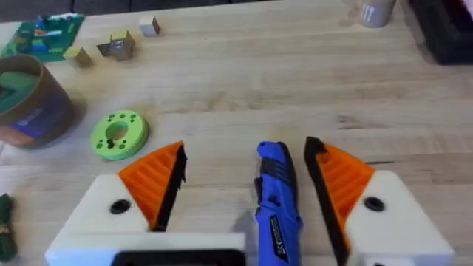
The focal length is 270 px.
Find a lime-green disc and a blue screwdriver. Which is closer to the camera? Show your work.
Lime-green disc: pixel (118, 134), depth ≈ 45.5 cm
Blue screwdriver: pixel (277, 196), depth ≈ 33.8 cm
Compare the depths: 33.8 < 45.5
Closer to the camera: blue screwdriver
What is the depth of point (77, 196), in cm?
40.7
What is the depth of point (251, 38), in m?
0.557
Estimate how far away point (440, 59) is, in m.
0.463
